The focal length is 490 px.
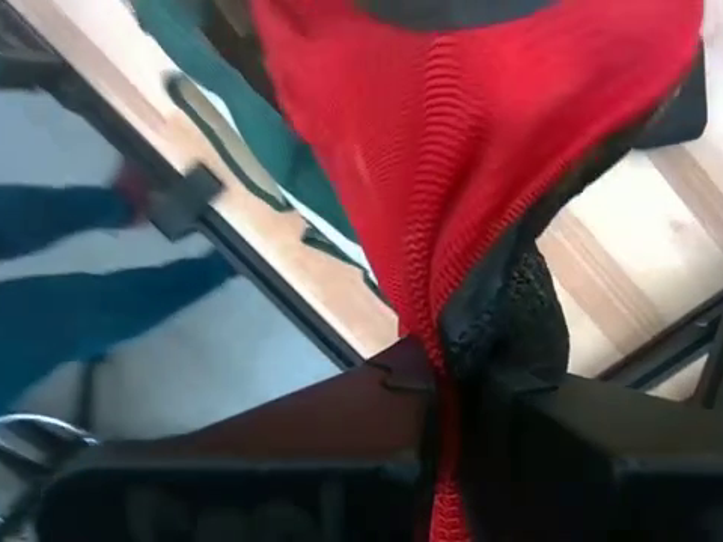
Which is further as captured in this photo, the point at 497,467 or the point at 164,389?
the point at 164,389

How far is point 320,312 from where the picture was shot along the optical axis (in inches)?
14.00

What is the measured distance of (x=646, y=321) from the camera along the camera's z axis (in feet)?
1.04

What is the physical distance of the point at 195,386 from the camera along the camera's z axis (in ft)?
4.36

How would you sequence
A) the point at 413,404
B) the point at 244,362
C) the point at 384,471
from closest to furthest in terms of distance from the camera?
the point at 384,471
the point at 413,404
the point at 244,362

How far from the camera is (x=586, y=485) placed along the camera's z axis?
0.04 metres

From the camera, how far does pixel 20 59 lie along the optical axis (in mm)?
294

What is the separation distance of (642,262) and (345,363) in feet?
0.71

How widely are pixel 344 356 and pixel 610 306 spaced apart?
0.19 metres

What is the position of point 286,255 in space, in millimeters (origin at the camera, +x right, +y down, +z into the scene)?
(-51, -11, 346)

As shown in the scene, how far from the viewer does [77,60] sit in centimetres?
32.8

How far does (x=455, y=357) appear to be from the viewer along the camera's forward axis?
3.44 inches

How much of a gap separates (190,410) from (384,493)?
144.1 centimetres

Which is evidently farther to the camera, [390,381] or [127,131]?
[127,131]

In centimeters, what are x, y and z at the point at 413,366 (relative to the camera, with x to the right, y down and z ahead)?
(0.9, 1.6, 7.9)

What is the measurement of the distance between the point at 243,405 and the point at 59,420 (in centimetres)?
46.1

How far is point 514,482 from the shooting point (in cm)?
6.3
